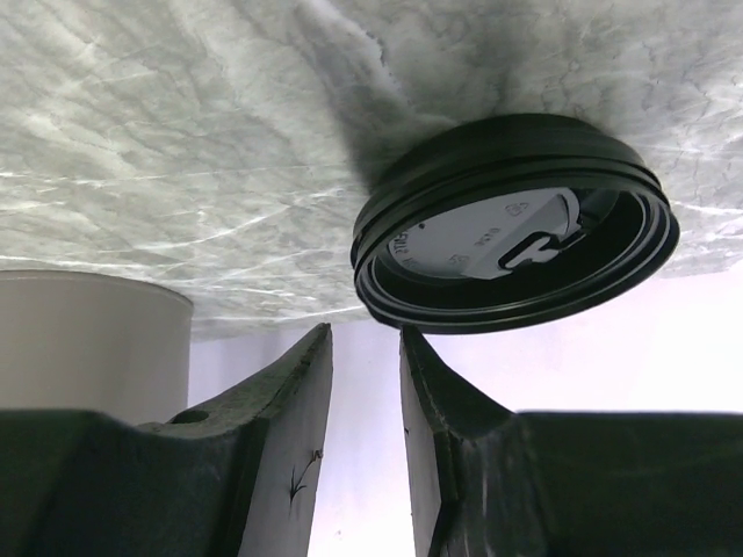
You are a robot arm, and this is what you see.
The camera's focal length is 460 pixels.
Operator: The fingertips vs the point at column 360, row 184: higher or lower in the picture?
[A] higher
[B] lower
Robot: B
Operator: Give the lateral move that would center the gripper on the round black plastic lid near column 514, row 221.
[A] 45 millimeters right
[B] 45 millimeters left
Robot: A
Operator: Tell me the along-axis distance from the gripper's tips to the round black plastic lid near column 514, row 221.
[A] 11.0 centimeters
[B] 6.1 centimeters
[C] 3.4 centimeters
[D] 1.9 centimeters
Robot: D
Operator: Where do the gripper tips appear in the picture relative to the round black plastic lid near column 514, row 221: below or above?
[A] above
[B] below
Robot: B
